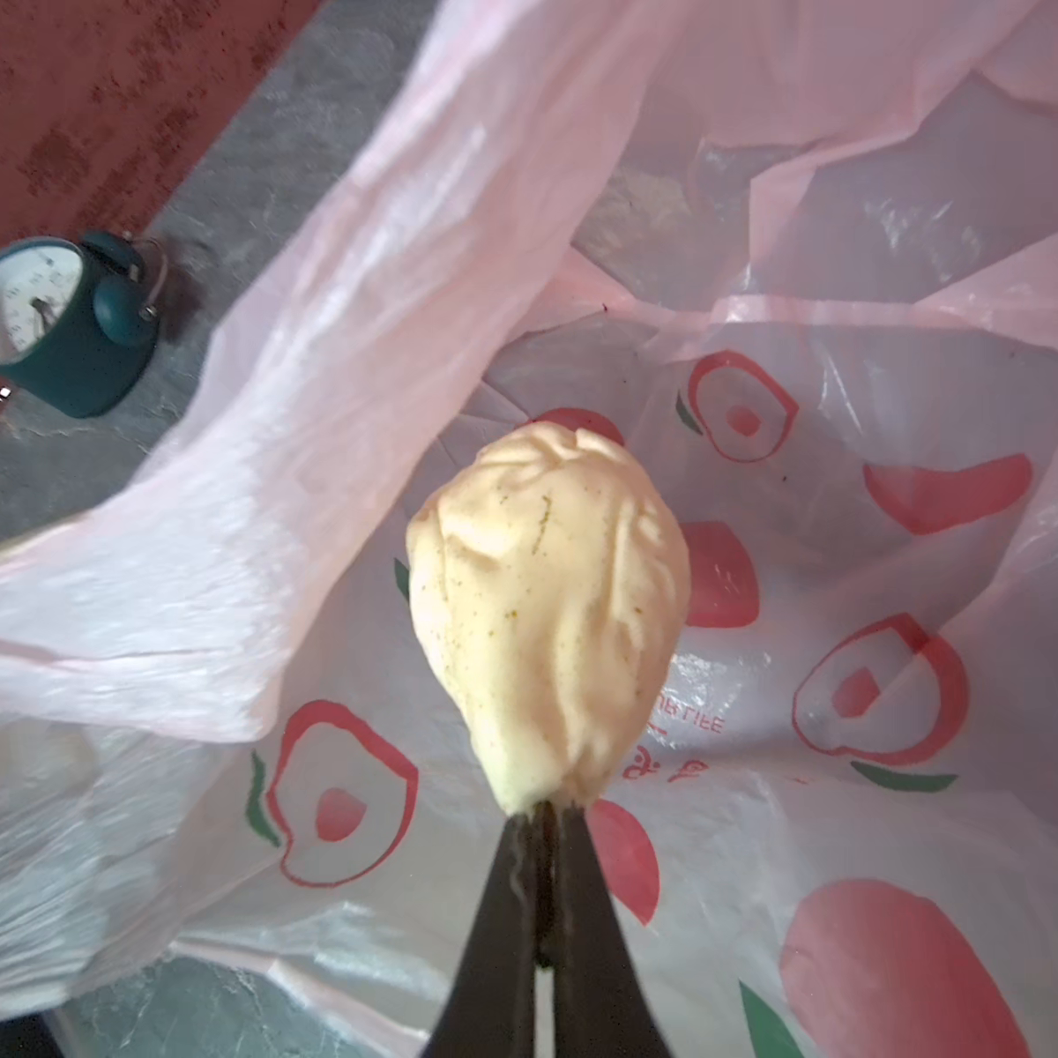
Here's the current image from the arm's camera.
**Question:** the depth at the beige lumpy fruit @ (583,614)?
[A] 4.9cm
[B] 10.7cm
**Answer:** B

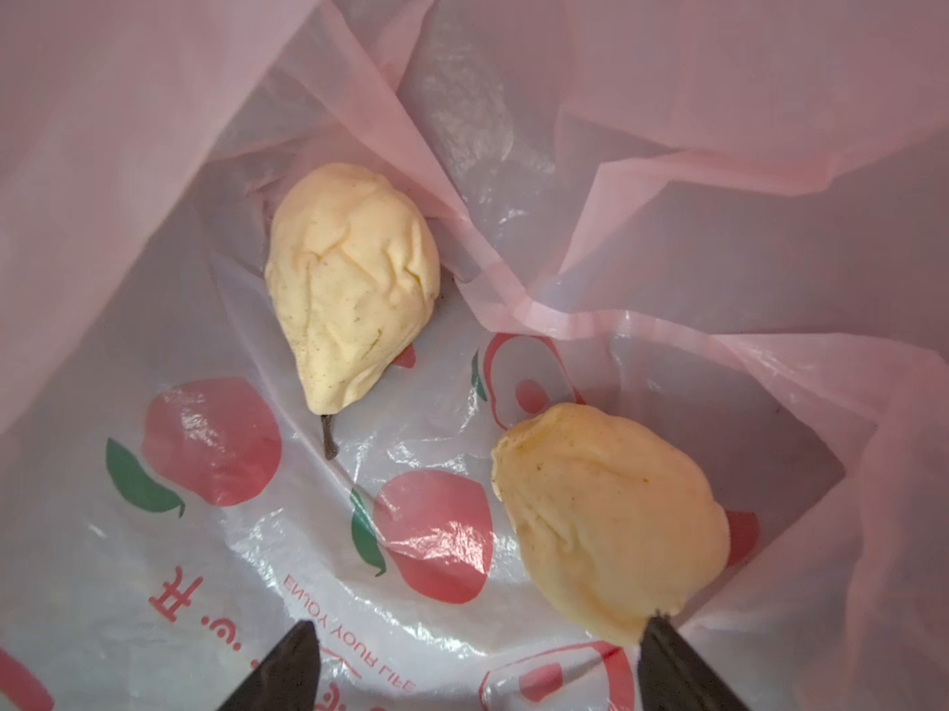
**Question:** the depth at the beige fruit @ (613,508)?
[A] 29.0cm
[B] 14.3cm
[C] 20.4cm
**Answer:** B

